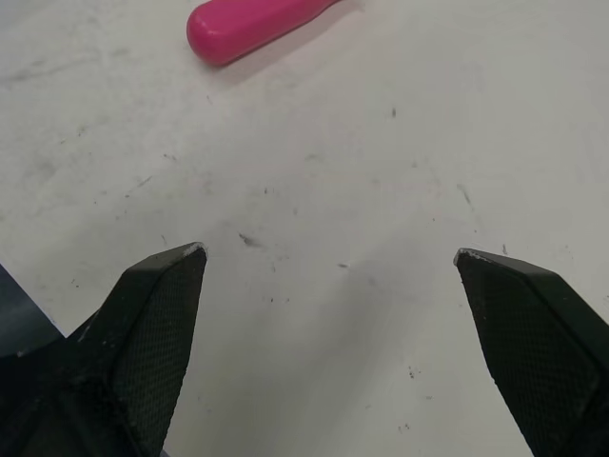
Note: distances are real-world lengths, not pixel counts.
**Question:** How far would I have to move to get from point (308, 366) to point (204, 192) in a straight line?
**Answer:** 7.7 centimeters.

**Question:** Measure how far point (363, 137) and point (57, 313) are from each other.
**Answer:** 13.6 centimeters.

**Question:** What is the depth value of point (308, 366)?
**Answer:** 13.6 centimeters.

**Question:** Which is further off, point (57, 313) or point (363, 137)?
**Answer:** Point (363, 137).

